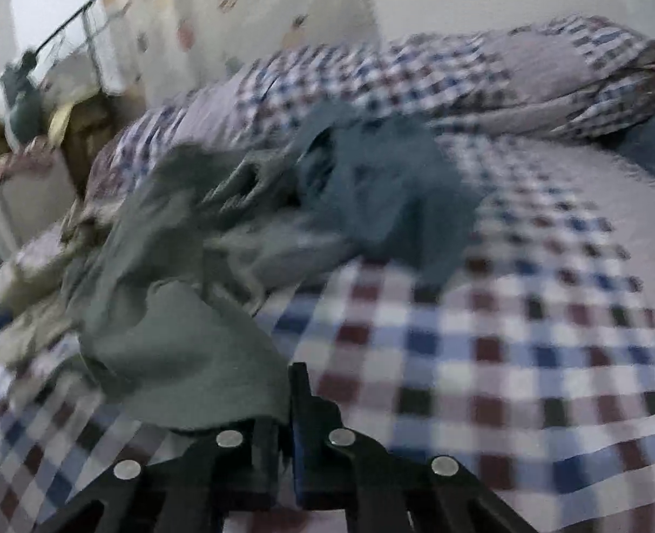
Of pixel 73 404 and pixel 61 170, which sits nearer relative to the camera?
pixel 73 404

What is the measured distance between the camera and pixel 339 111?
1.303ft

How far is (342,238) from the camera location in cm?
31.4

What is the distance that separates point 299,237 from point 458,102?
515 millimetres

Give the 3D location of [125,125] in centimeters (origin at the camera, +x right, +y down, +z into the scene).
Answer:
(-96.1, -71.4, 130.5)

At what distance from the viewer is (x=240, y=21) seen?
1005 millimetres

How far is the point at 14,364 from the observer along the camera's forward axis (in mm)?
214

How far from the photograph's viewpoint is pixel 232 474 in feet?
0.215

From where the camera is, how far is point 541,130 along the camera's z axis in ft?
1.958

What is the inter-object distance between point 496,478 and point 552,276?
0.202m

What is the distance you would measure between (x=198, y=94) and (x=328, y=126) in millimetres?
858

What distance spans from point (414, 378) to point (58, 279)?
0.440 m

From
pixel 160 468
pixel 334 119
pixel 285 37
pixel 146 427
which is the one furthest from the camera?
pixel 285 37

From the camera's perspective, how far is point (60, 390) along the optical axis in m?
0.197

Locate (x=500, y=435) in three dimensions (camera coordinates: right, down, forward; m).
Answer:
(0.103, 0.094, 0.155)

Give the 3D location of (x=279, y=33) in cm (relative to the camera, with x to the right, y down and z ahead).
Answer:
(-14.4, -87.8, 101.7)

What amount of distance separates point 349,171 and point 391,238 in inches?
3.44

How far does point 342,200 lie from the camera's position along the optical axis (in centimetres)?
29.6

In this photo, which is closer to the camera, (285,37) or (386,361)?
(386,361)

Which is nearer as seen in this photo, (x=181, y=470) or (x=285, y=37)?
(x=181, y=470)

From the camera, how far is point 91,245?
38.5 cm

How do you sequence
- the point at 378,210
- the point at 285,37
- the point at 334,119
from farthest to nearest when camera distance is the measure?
the point at 285,37 → the point at 334,119 → the point at 378,210

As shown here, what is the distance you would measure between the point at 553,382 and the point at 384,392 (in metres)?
0.122
